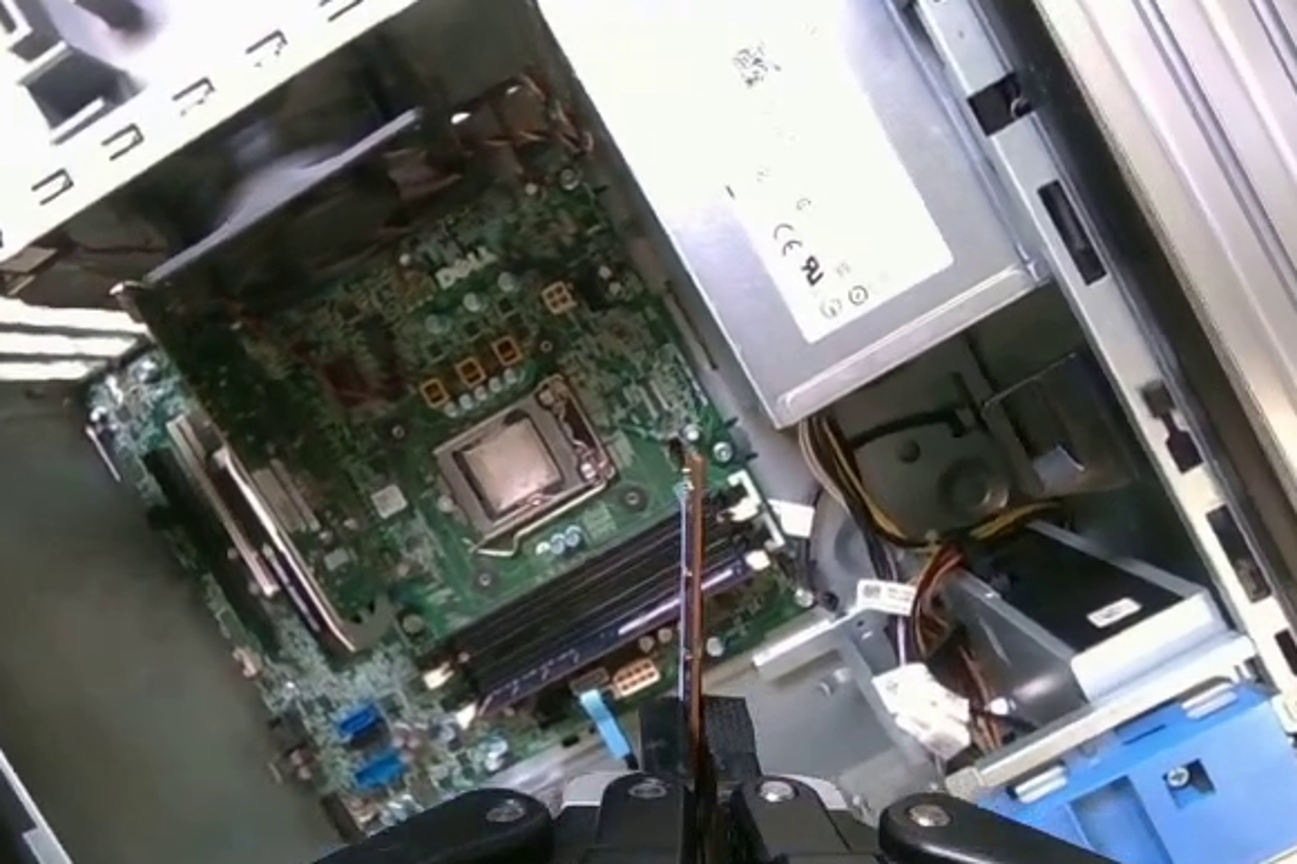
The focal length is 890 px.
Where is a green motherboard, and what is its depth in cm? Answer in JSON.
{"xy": [454, 416], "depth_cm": 37.7}
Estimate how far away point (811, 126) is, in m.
0.23
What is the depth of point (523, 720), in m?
0.40
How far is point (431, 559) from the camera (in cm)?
39.1
